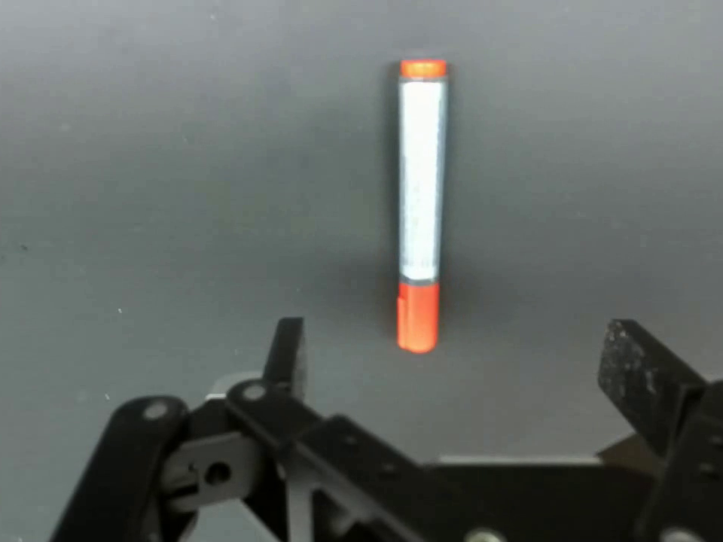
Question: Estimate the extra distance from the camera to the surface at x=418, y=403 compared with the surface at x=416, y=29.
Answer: About 3.1 inches.

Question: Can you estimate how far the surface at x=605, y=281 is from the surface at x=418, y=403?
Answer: About 4.4 inches.

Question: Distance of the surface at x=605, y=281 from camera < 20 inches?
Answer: Yes

